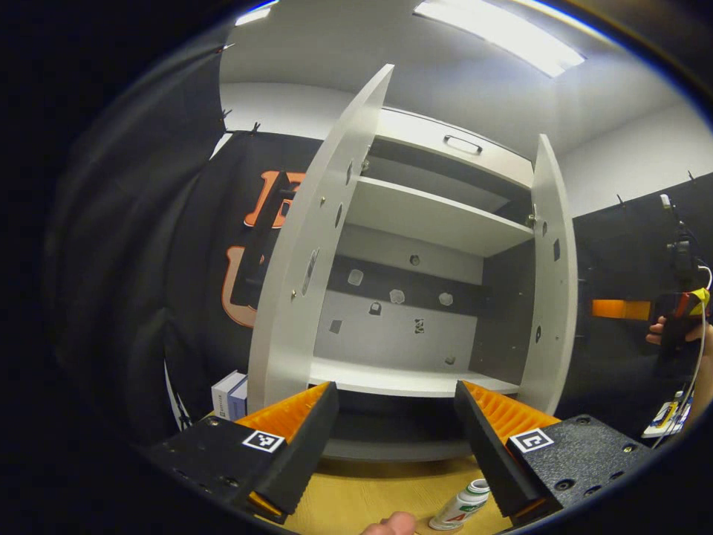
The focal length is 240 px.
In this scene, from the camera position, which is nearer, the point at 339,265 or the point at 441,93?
the point at 339,265

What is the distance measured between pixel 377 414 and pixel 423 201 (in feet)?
2.34

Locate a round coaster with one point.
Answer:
[426, 531]

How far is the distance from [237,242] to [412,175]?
2.302 ft

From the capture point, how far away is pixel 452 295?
699 millimetres

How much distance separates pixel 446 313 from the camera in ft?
2.25

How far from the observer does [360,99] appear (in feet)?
0.76

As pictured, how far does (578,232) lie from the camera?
816mm

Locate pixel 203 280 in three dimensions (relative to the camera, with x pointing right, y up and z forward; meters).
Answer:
(-0.625, -0.054, 0.814)

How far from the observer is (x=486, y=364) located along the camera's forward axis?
560mm

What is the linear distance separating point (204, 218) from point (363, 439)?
1.03m

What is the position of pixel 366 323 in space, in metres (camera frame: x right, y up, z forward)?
(0.026, -0.182, 0.664)

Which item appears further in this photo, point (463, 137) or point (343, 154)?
point (463, 137)

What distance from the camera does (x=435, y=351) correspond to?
2.164 ft

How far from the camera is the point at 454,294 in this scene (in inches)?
27.55

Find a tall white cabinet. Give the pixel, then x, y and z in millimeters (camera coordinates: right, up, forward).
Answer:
(415, 282), at (178, -53, 701)

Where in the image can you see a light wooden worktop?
(371, 494)

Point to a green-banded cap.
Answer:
(461, 507)

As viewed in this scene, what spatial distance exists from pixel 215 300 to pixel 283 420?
88.9 cm

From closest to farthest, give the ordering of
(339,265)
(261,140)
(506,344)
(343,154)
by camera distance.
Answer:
1. (343,154)
2. (506,344)
3. (339,265)
4. (261,140)

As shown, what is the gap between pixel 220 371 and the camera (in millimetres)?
762
